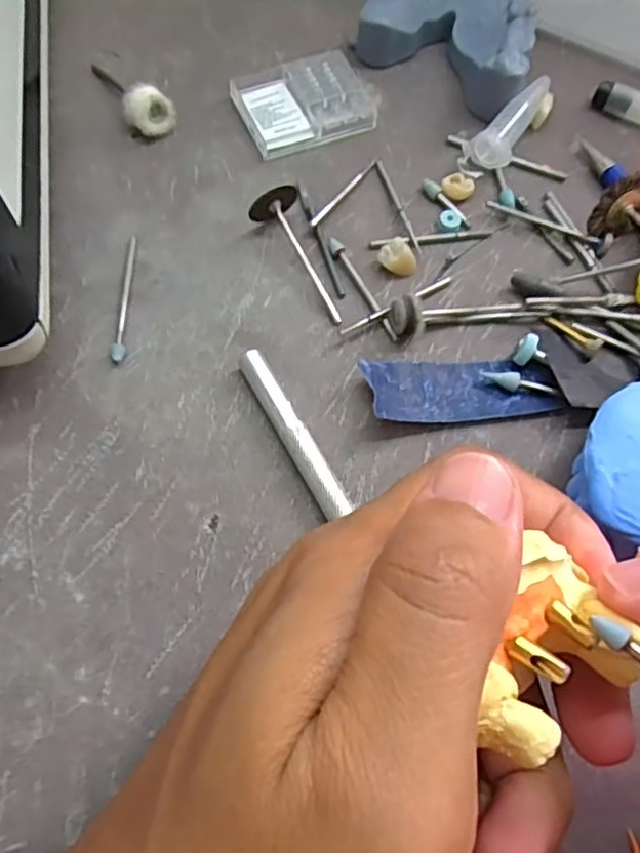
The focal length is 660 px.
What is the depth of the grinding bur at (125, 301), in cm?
20.5
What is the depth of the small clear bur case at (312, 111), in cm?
23.9
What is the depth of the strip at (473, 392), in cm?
19.8
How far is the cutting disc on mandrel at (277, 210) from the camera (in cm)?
20.9
